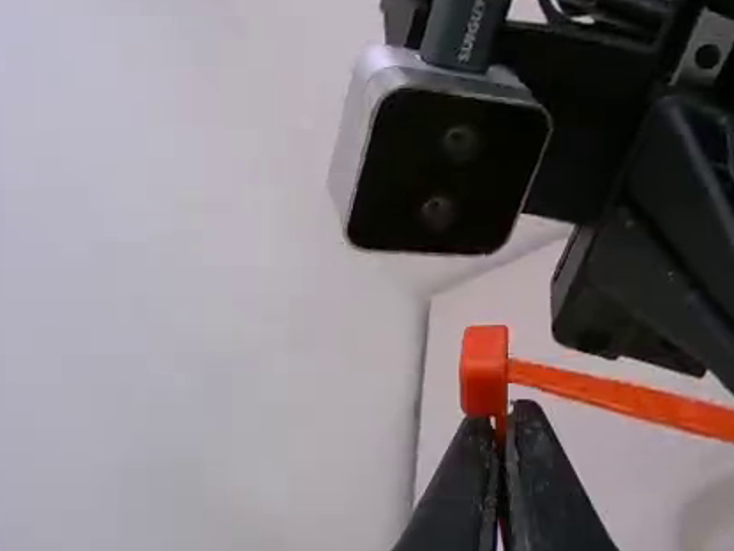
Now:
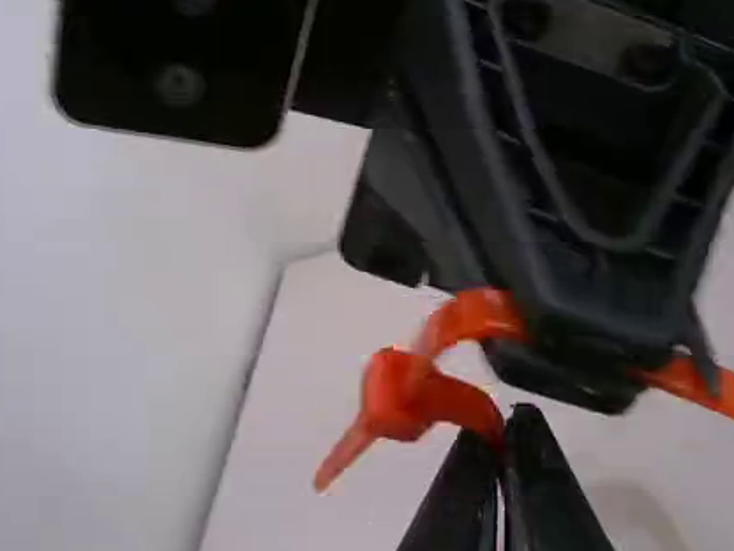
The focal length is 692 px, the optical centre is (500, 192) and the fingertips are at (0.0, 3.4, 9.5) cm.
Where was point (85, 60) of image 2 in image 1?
[372, 203]
